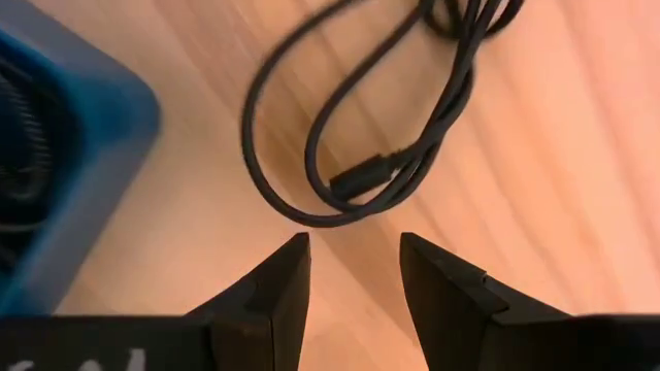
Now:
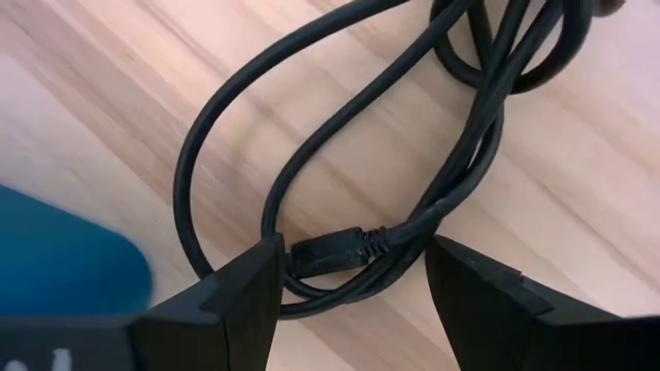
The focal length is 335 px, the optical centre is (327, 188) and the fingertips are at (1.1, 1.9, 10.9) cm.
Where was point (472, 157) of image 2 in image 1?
[455, 95]
